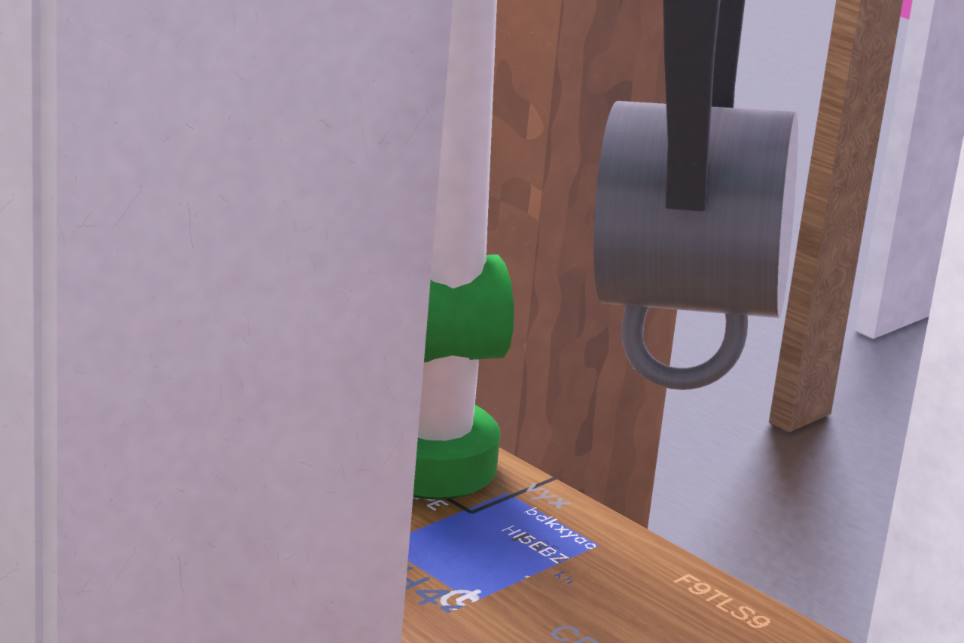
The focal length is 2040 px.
[request] Compute the depth of the mug located at 695,245 in camera coordinates. Use m.
[reply] 0.87 metres or so.
[request] Where along the depth axis is the spot at 931,16, counting from the camera (m)?
[reply] 3.55 metres.
[request] The spot at 811,607 farther than the spot at 472,450 by (m)?
[reply] The gap is 1.62 metres.
[request] Which is at a greater distance from the camera, the spot at 767,249 or the spot at 519,272?
[reply] I think the spot at 519,272.
